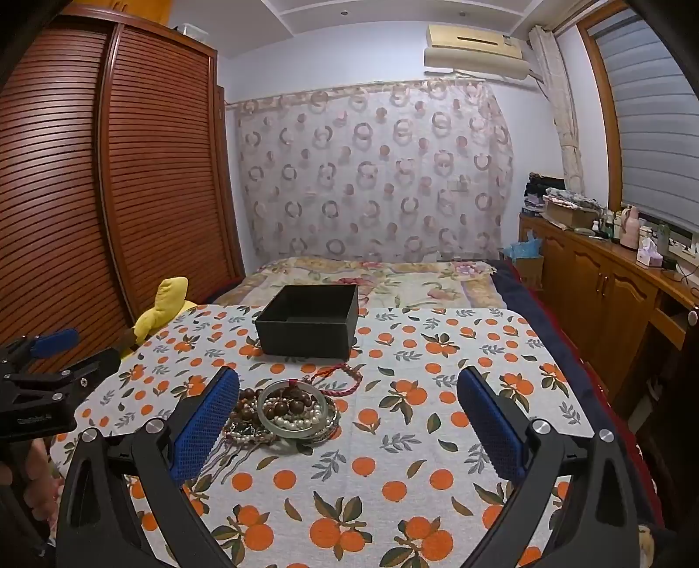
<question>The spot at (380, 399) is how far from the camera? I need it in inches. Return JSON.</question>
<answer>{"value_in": 11.2}</answer>
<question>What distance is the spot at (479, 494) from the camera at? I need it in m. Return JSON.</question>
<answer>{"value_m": 0.159}</answer>
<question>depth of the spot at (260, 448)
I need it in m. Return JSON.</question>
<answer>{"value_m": 0.227}</answer>
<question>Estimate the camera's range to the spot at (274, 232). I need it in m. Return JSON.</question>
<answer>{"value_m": 2.304}</answer>
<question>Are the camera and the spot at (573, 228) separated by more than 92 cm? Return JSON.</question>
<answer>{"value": true}</answer>
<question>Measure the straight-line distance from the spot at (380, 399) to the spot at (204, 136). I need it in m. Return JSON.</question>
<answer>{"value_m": 1.430}</answer>
